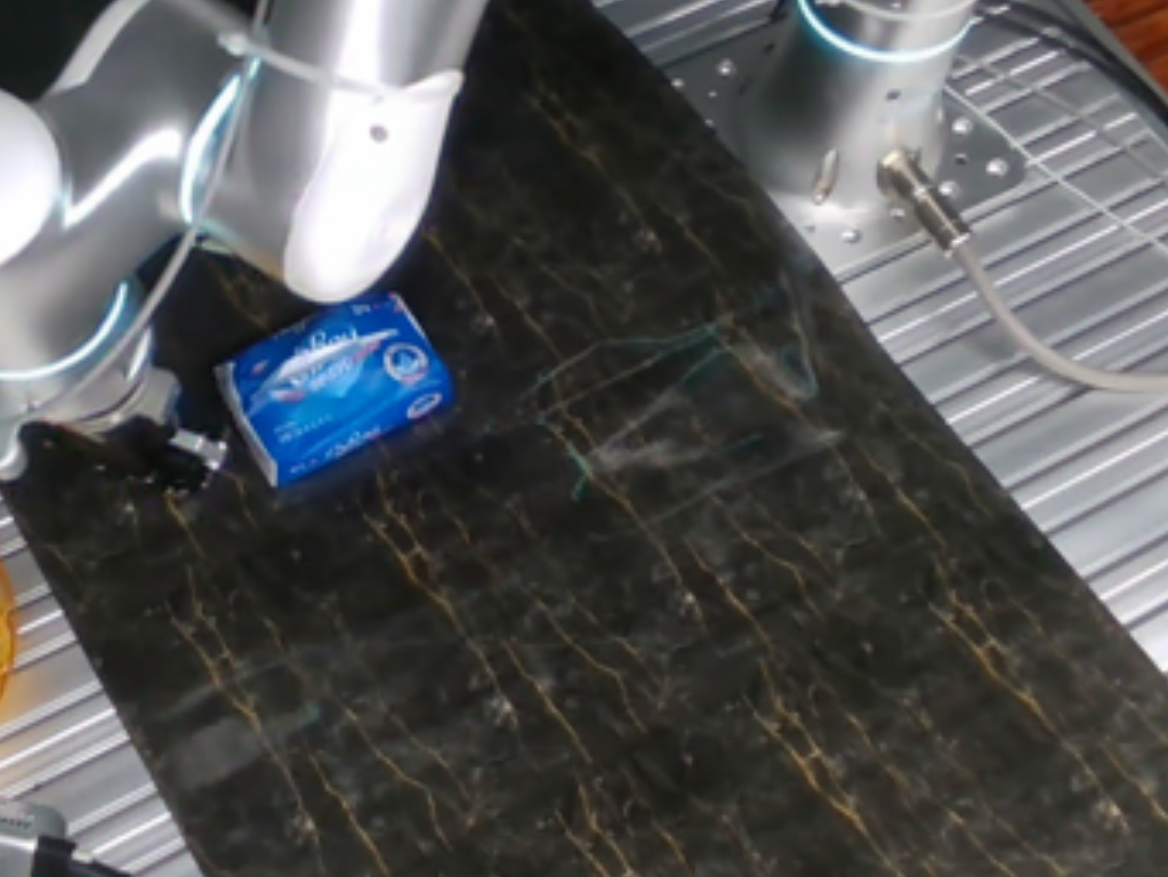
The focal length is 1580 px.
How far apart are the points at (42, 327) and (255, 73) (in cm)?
15.4
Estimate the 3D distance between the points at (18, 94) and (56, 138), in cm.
2.6
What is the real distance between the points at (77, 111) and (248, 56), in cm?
8.2
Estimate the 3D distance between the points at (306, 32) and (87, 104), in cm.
10.4
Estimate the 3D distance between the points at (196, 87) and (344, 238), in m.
0.095
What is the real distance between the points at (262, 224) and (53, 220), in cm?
9.0
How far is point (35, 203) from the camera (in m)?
0.669
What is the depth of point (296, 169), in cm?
69.3
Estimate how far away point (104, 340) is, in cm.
79.1
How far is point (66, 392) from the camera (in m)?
0.803
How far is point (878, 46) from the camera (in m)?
1.070
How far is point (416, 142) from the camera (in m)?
0.705
